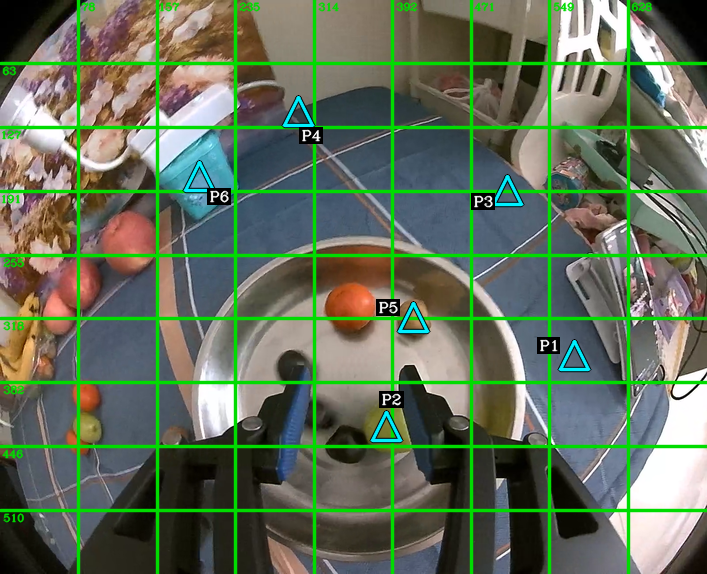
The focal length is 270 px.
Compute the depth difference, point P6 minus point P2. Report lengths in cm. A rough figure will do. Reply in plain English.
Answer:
From the camera, point P6 is more distant than point P2 by 9 cm.
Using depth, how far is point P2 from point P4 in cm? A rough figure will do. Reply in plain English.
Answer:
Taking depth into account, point P2 and point P4 are 46 cm apart.
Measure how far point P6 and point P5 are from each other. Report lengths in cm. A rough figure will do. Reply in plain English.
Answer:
Point P6 and point P5 sit about 26 cm from each other.
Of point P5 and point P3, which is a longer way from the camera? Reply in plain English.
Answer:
Of point P5 and point P3, the more distant from the viewpoint is point P3.
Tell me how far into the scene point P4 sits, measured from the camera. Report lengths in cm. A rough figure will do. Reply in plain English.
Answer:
From where the picture was taken, point P4 is about 36 cm away.
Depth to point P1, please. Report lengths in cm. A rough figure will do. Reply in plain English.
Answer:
The z-distance from the camera to point P1 is 18 cm.
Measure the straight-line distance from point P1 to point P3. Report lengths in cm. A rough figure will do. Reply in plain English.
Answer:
distance from point P1 to point P3 is roughly 19 cm
